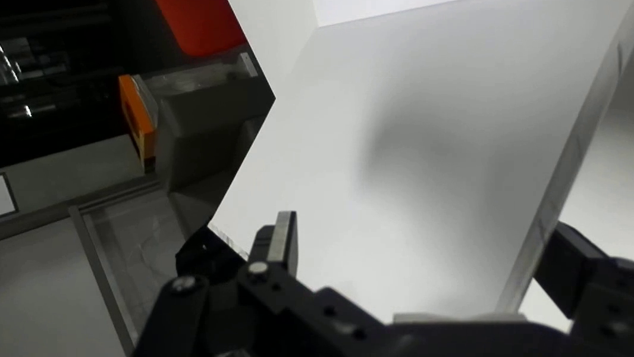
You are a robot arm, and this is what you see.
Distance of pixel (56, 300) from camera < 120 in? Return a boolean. true
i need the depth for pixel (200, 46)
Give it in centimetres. 66.1 cm
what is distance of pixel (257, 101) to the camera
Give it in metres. 1.564 m
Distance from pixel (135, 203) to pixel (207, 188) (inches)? 29.6 in
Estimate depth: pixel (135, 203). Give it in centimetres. 246.9 cm
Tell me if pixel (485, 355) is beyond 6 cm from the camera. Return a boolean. true
